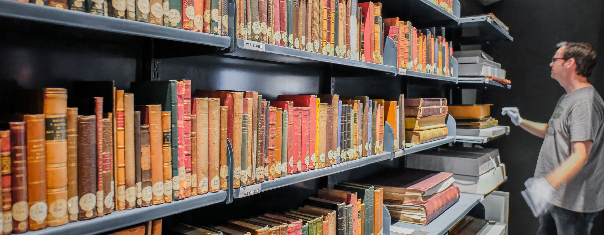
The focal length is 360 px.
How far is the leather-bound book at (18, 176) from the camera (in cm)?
68.2
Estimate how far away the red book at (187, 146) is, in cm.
95.1
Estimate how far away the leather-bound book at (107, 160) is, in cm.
79.9
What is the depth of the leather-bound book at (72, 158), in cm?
74.7
